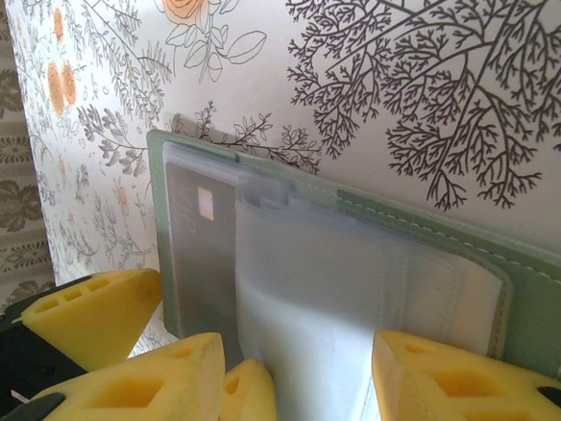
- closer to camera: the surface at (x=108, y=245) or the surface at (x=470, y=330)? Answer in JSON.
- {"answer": "surface at (x=470, y=330)"}
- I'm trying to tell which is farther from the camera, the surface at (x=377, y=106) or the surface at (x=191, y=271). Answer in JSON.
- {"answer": "surface at (x=191, y=271)"}
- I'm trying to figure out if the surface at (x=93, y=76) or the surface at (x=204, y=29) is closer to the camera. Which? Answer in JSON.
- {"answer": "surface at (x=204, y=29)"}
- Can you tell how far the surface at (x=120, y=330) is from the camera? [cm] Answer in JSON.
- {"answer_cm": 19.5}
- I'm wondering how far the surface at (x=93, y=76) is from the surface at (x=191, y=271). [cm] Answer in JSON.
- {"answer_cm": 14.6}
